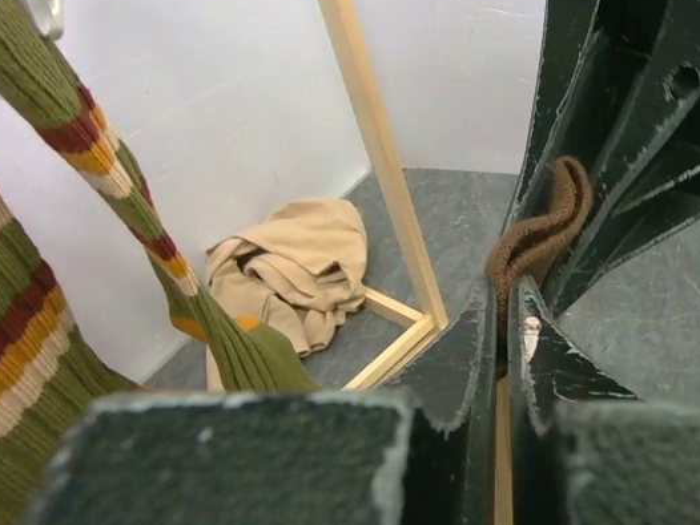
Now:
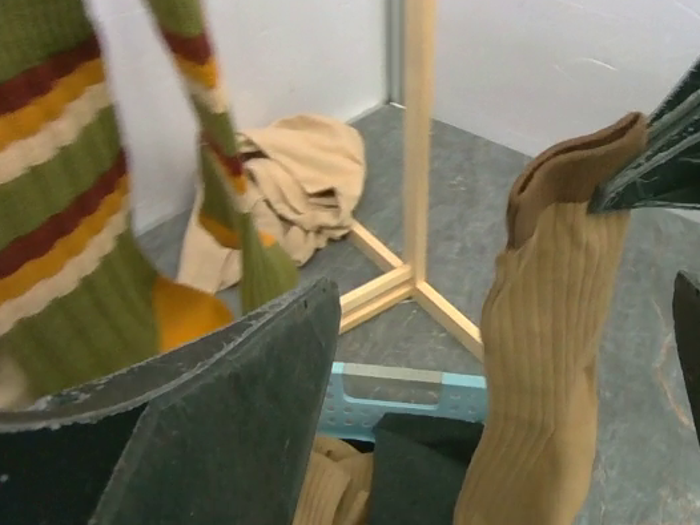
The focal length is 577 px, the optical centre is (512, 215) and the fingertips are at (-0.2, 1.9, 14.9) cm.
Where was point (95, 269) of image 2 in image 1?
[39, 396]
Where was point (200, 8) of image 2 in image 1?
[69, 95]
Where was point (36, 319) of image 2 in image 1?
out of view
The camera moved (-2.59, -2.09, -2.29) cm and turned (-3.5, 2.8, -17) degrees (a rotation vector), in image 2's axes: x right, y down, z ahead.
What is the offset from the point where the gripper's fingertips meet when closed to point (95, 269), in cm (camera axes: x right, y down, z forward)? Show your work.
In image 1: (39, 396)
Lens distortion: small
With the camera's turn undone = (39, 396) rotated by (3.5, -2.8, 17) degrees = (-34, 211)
Shift in x = -34 − 95 = -129 px
Pixels from centre = -34 − 512 = -546 px
Depth = (focal length × move right − pixels from centre × move ahead) / shift = (577 × (-2.59) − (-546) × (-2.29)) / (-129) = (-1494.43 − 1250.34) / (-129) = -2744.77 / (-129) = 21.3 cm
Right of the camera ≈ -15.6 cm
Down from the camera ≈ 2.0 cm
From the fingertips = (right, down, depth) − fingertips = (-15.6, 2.0, 21.3) − (-0.2, 1.9, 14.9) = (-15.4, 0.1, 6.4) cm
Between the fingers? no
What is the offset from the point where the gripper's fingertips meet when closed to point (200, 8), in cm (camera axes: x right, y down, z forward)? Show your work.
In image 1: (69, 95)
Lens distortion: small
With the camera's turn undone = (69, 95) rotated by (3.5, -2.8, 17) degrees = (76, -84)
Shift in x = 76 − 200 = -124 px
Pixels from centre = 76 − 512 = -436 px
Depth = (focal length × move right − pixels from centre × move ahead) / shift = (577 × (-2.59) − (-436) × (-2.29)) / (-124) = (-1494.43 − 998.44) / (-124) = -2492.87 / (-124) = 20.1 cm
Right of the camera ≈ -11.0 cm
Down from the camera ≈ -7.3 cm
From the fingertips = (right, down, depth) − fingertips = (-11.0, -7.3, 20.1) − (-0.2, 1.9, 14.9) = (-10.8, -9.2, 5.2) cm
Between the fingers? no
